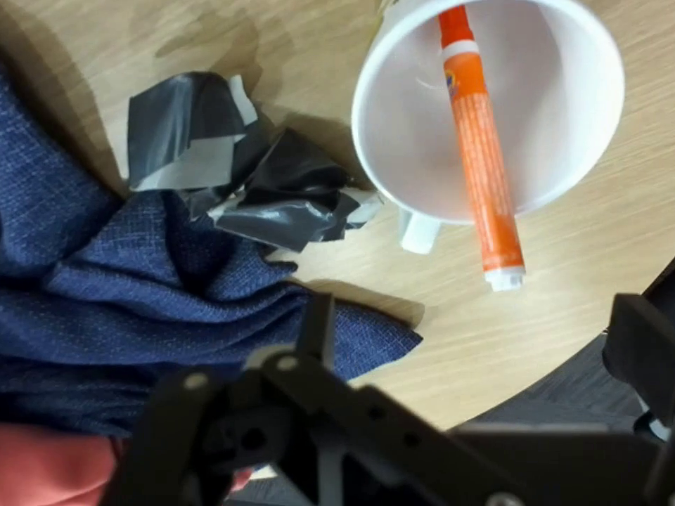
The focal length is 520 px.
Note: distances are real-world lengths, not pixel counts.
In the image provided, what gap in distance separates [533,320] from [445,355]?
0.079 metres

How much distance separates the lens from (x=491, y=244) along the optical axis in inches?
7.41

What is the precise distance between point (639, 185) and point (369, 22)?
192 millimetres

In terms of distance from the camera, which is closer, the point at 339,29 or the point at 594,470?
the point at 594,470

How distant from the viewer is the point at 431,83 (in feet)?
0.831

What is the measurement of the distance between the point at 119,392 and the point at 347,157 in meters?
0.241

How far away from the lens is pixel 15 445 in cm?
34.6

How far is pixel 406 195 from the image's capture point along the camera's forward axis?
0.209 m

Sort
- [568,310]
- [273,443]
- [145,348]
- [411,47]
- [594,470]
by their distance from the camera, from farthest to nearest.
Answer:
[568,310] > [145,348] > [411,47] > [273,443] > [594,470]

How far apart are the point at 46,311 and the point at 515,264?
283 millimetres

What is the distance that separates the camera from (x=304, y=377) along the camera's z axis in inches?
4.38

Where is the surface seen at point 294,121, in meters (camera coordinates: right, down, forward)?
(-0.023, -0.071, 0.282)

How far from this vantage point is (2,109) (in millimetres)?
253

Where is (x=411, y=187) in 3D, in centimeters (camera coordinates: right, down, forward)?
(3.1, -2.7, 21.1)

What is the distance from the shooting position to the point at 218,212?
0.935ft

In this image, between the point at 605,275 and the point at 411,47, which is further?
the point at 605,275

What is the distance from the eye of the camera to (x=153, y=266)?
31.3 centimetres

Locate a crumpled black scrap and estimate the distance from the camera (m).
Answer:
(299, 172), 0.289 m

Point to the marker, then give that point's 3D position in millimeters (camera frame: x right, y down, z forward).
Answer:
[481,154], at (55, -38, 195)
